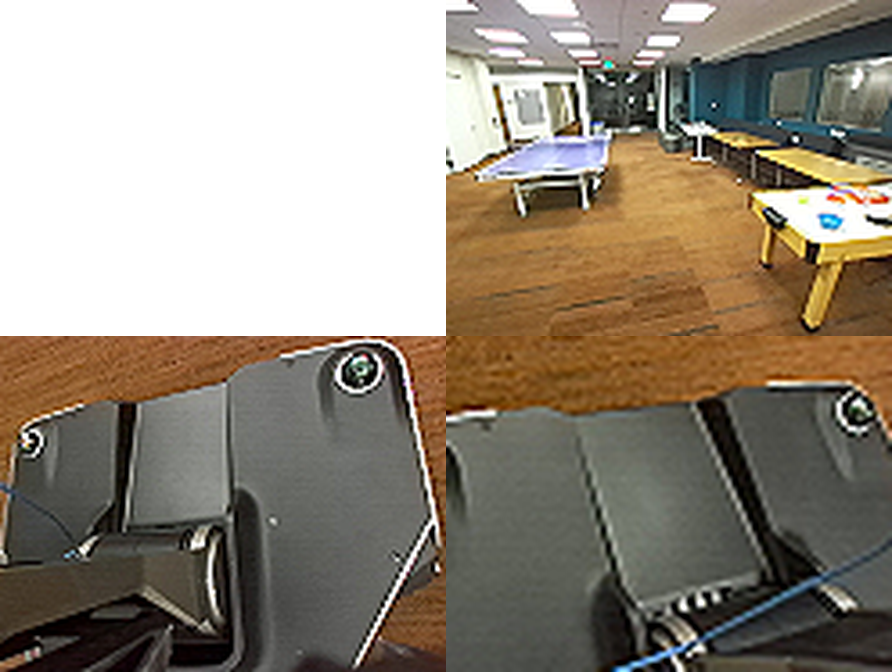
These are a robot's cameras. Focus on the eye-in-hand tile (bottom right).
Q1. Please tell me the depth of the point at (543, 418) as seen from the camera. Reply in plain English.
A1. From the viewpoint of this photo, the point at (543, 418) is 18.6 inches away.

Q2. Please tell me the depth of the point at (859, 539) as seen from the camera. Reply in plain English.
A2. From the viewpoint of this photo, the point at (859, 539) is 22.7 inches away.

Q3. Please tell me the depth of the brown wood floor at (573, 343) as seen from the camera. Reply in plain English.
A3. From the viewpoint of this photo, the brown wood floor at (573, 343) is 29.2 inches away.

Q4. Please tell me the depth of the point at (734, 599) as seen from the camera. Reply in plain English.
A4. From the viewpoint of this photo, the point at (734, 599) is 15.8 inches away.

